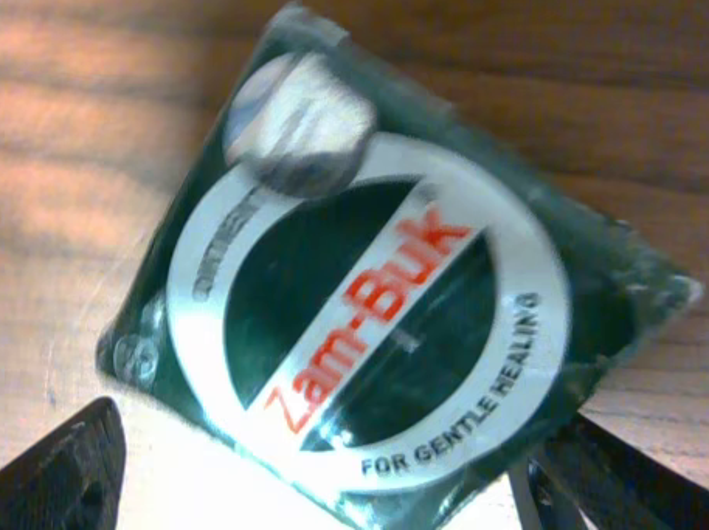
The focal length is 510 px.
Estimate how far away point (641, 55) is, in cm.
7.4
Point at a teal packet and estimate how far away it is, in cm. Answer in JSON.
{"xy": [387, 310], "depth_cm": 6.3}
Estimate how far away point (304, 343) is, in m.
0.066
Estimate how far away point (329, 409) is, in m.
0.067
